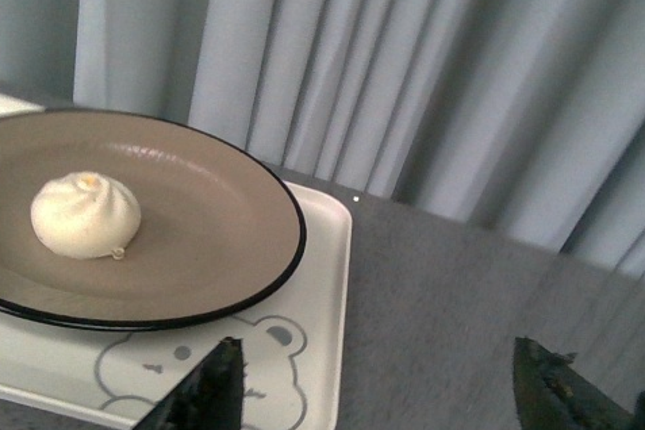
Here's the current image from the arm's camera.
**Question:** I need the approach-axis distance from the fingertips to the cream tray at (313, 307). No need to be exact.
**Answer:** 22 cm

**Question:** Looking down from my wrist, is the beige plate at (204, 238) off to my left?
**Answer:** yes

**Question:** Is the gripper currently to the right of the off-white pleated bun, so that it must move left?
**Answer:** yes

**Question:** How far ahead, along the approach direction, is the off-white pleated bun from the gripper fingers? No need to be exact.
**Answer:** 18 cm

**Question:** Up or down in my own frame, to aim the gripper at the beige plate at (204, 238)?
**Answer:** down

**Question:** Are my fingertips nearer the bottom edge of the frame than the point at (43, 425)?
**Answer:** no

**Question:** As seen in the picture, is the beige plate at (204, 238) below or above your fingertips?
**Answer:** above

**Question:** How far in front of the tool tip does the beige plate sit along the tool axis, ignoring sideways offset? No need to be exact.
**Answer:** 24 cm

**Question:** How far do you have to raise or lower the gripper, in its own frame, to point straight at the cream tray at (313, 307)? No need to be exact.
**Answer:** 16 cm down

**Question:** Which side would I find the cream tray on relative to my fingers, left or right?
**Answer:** left

